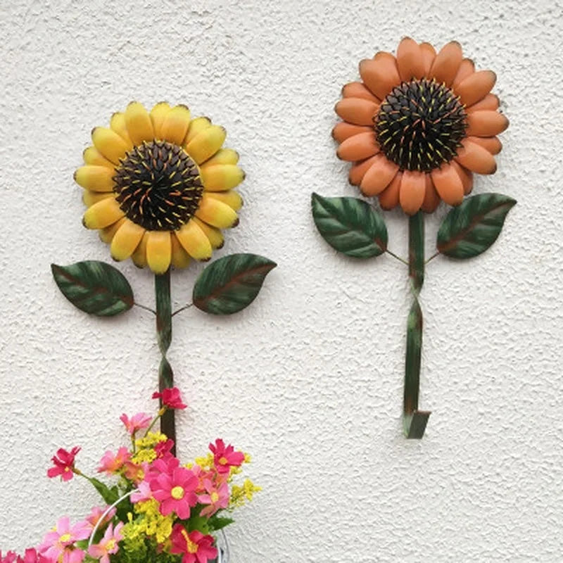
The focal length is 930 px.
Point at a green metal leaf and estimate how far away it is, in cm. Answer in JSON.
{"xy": [94, 287], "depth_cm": 73.0}
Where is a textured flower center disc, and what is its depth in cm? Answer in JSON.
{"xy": [420, 124], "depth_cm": 69.8}
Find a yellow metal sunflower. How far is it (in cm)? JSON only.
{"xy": [160, 186], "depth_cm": 69.4}
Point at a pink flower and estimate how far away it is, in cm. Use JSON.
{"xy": [174, 491], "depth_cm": 65.3}
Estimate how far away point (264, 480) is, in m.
0.761
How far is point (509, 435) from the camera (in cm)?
76.5
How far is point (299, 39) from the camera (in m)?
0.725
